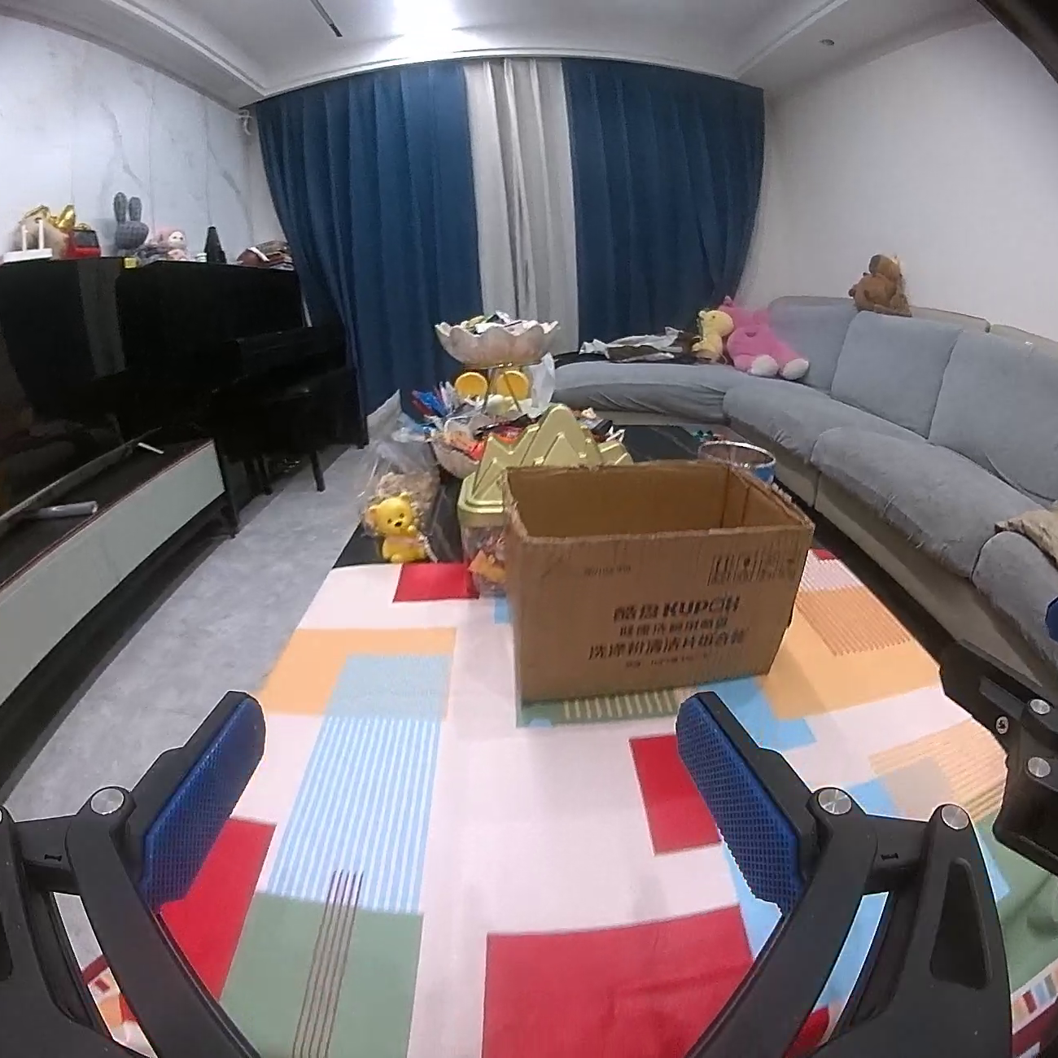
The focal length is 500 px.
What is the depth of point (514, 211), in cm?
227.9
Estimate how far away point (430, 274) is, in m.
2.443
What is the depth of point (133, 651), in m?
1.153
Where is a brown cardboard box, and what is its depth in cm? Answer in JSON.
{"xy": [649, 574], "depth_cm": 33.2}
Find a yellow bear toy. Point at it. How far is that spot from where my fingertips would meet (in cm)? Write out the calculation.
Where the fingertips would meet: at (469, 683), depth ~ 13.1 cm
Yellow bear toy: at (392, 516), depth ~ 60.8 cm
Ahead = object depth - fingertip depth = 60.8 - 13.1 = 47.7 cm
Right of the fingertips ~ -9.5 cm
Down from the fingertips ~ -8.0 cm
Distance = sqrt(ahead**2 + right**2 + down**2) = sqrt(47.7**2 + (-9.5)**2 + (-8.0)**2) = 49.3 cm
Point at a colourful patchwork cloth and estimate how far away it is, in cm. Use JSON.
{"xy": [442, 868], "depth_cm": 26.8}
